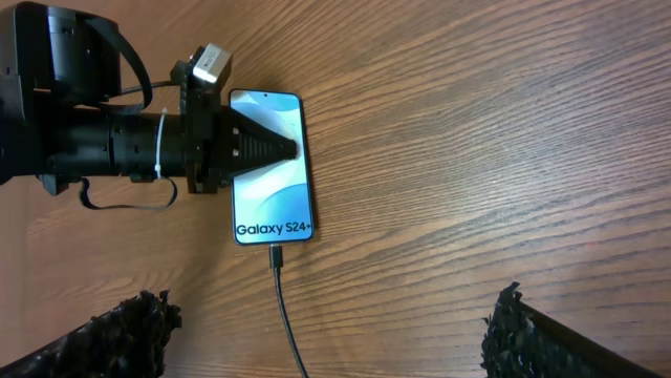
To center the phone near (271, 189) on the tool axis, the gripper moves 5.9 centimeters to the left and 6.4 centimeters down.
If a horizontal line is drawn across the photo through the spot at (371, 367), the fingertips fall above it.
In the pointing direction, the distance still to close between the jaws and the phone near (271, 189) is 21.9 centimeters.
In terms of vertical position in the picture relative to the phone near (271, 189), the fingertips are further down.
